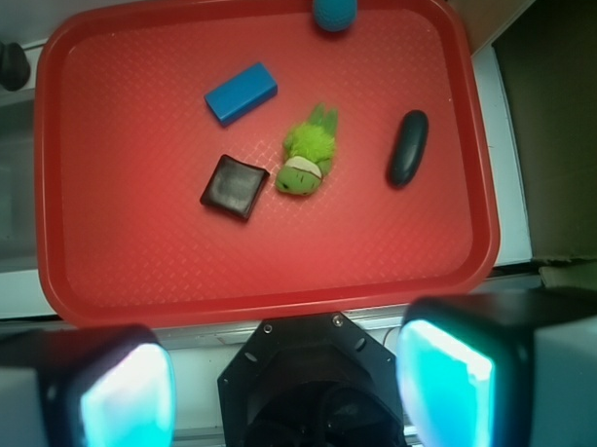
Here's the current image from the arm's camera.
Please tell me the depth of the animal as seen from the camera. No need to be exact.
=> 260 mm
